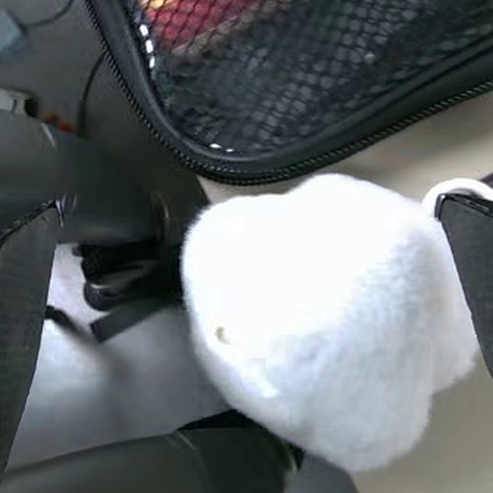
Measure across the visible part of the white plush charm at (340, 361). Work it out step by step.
Real span ~ 5.8 cm
Edges: (295, 190), (368, 468)
Span in the image = sqrt((368 - 295)**2 + (468 - 190)**2) = 287 px
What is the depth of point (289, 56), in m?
0.16
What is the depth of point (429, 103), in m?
0.15
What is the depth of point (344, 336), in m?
0.10
